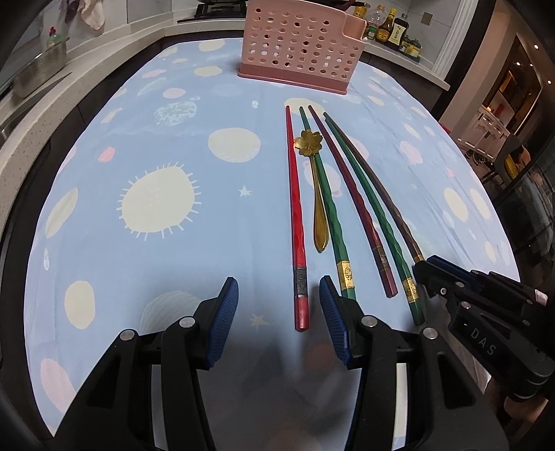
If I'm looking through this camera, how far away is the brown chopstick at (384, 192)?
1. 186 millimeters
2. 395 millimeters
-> 1
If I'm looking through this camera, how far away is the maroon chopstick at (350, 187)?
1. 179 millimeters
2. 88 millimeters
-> 1
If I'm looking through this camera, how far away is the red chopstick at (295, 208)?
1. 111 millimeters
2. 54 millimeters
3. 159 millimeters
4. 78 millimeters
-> 3
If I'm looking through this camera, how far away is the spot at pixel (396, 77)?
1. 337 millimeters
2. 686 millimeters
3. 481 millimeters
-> 2
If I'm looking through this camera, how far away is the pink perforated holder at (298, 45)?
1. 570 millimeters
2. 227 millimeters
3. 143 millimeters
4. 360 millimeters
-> 2
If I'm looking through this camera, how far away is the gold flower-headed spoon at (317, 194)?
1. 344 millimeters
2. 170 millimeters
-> 2
